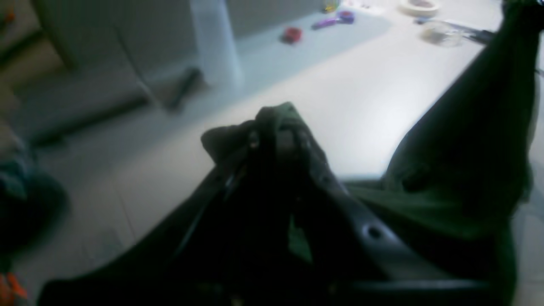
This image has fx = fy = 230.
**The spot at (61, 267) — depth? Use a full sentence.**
The distance between the lens and the spot at (61, 267) is 25.6 centimetres.

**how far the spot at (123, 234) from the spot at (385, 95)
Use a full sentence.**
The spot at (123, 234) and the spot at (385, 95) are 47.3 centimetres apart.

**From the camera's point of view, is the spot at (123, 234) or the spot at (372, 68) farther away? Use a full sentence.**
Between the spot at (372, 68) and the spot at (123, 234), the object deeper in the scene is the spot at (372, 68).

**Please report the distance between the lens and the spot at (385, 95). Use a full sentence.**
The camera's distance to the spot at (385, 95) comes out to 43.7 centimetres.

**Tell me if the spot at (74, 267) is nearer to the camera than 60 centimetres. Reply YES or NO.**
YES.

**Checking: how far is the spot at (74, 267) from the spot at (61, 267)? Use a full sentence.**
A straight line from the spot at (74, 267) to the spot at (61, 267) would be 1.5 centimetres long.

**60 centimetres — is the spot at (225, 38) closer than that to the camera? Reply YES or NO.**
YES.

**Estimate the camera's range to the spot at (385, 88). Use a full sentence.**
The camera sees the spot at (385, 88) at a depth of 45.3 centimetres.

